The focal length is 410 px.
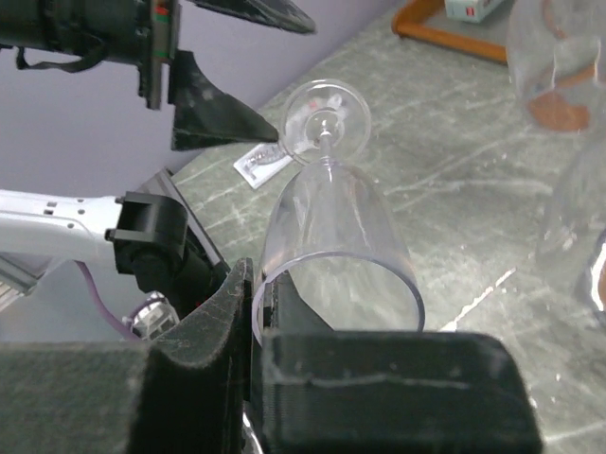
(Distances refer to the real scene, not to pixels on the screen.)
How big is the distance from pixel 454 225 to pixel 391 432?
43.7 centimetres

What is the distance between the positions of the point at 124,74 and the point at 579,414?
67.1 cm

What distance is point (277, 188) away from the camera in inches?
22.87

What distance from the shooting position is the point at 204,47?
2.126 feet

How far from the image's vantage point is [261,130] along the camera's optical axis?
0.308m

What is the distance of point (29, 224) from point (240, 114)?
0.779ft

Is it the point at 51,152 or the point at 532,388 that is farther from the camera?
the point at 51,152

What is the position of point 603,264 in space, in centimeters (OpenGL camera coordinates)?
(24.3, -3.0, -34.4)

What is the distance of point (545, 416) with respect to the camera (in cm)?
31.3

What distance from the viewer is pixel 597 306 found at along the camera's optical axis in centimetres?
34.4

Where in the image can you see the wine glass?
[336,237]

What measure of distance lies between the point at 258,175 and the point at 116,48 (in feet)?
1.198

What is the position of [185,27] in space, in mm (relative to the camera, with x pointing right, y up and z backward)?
(-182, 307, -619)

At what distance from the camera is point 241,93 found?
71.9 cm

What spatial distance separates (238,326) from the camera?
3.48 inches

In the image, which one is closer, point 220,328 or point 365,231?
point 220,328

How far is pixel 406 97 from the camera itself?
592mm

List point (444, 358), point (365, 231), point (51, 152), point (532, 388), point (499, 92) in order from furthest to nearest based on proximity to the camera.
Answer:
point (51, 152) > point (499, 92) > point (532, 388) > point (365, 231) > point (444, 358)
